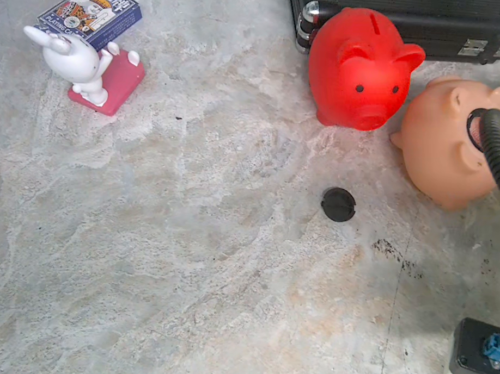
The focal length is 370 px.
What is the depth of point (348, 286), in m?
0.348
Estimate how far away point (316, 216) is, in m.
0.371
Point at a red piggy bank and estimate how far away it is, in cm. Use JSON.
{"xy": [360, 65], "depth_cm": 35.1}
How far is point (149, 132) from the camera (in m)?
0.378
